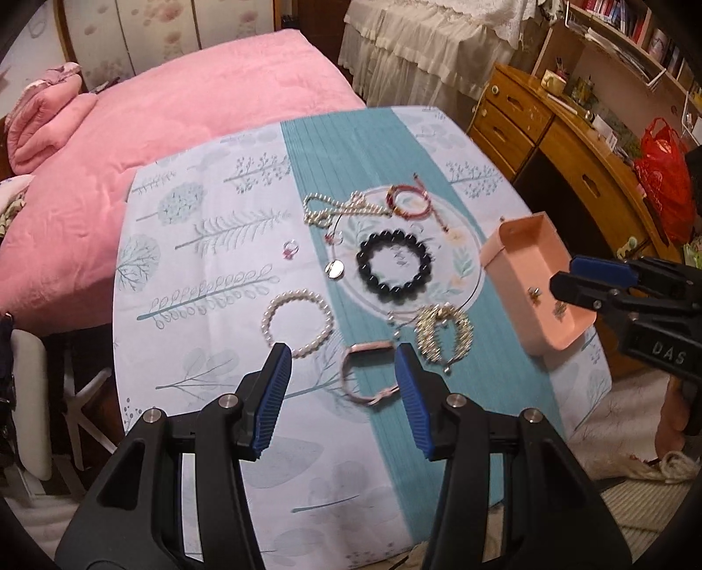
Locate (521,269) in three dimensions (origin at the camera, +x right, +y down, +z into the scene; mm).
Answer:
(250, -9, 324)

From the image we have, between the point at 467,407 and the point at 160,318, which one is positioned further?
the point at 160,318

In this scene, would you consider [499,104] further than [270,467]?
Yes

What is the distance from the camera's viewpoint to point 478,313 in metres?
0.29

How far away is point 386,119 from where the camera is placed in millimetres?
466

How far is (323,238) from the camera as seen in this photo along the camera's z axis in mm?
326

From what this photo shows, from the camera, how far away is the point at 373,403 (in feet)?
0.74

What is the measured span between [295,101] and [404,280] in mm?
714

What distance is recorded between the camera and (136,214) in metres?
0.34

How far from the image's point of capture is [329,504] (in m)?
0.19

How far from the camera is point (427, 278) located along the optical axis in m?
0.31

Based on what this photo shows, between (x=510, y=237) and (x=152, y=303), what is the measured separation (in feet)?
1.60

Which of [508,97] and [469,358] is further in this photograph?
[508,97]

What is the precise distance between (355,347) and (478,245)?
226mm

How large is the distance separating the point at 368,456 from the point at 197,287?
0.868 ft

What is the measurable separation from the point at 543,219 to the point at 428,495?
397 millimetres

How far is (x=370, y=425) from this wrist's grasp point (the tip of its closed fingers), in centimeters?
15.4

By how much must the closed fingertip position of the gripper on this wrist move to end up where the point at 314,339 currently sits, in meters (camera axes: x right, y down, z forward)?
(-0.030, 0.030, 0.140)

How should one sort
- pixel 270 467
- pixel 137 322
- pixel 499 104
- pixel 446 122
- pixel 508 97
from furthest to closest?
pixel 499 104, pixel 508 97, pixel 446 122, pixel 137 322, pixel 270 467

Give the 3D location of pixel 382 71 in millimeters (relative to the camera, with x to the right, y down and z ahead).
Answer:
(228, -1224, 1268)

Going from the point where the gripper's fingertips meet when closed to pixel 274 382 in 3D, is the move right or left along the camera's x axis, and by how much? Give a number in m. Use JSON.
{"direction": "left", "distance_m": 0.026}

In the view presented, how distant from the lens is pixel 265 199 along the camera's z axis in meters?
0.35

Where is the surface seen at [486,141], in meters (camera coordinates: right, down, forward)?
(0.614, -0.578, 0.943)

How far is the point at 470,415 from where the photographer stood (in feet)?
0.23

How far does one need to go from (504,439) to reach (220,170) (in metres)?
0.46

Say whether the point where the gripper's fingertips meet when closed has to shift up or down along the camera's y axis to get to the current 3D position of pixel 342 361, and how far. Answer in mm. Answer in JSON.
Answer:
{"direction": "down", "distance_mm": 52}

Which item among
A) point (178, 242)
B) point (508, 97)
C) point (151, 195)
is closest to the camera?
point (178, 242)
